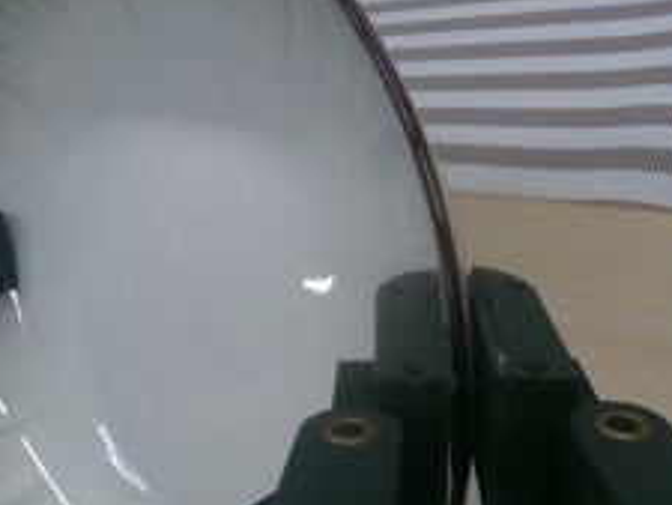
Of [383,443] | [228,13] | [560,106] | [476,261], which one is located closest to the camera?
[383,443]

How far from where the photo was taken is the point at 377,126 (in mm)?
115

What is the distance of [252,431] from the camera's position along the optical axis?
0.16 m

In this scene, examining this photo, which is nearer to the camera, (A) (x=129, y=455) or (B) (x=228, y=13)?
(B) (x=228, y=13)

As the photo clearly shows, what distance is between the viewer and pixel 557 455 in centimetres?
7.1

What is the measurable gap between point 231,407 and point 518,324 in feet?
0.33

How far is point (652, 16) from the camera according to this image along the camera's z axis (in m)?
0.27

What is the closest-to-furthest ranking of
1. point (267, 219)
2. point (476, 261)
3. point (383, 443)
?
point (383, 443), point (267, 219), point (476, 261)

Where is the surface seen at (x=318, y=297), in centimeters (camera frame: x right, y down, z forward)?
(-0.4, 1.0, 14.6)

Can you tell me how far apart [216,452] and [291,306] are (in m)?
0.05

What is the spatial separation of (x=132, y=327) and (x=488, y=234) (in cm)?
13.1

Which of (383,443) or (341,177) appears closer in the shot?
(383,443)

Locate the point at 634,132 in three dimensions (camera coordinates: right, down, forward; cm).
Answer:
(11.3, -4.5, 23.8)

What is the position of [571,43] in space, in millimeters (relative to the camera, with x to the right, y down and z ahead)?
(107, -94, 288)

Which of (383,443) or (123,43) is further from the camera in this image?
(123,43)

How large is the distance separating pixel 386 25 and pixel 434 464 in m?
0.33

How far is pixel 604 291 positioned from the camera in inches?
8.05

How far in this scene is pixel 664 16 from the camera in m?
0.27

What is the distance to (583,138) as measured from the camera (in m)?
0.25

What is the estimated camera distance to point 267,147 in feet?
0.47

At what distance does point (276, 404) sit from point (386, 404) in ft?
0.29

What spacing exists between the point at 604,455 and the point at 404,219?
0.218ft

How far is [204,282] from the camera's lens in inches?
6.66
